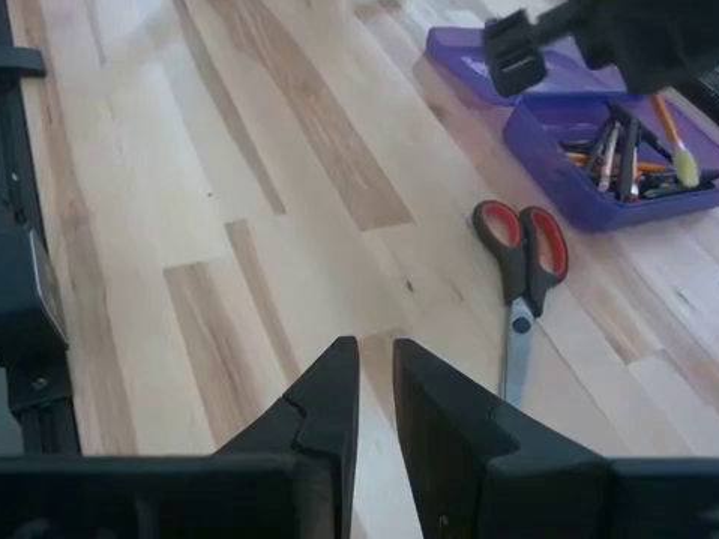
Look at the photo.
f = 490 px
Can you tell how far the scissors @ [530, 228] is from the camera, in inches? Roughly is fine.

14 in

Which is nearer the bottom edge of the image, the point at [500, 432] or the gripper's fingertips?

the point at [500, 432]

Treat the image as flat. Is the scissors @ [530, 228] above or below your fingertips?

above

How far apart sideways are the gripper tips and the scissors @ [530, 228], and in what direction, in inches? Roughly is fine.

right by 5 in

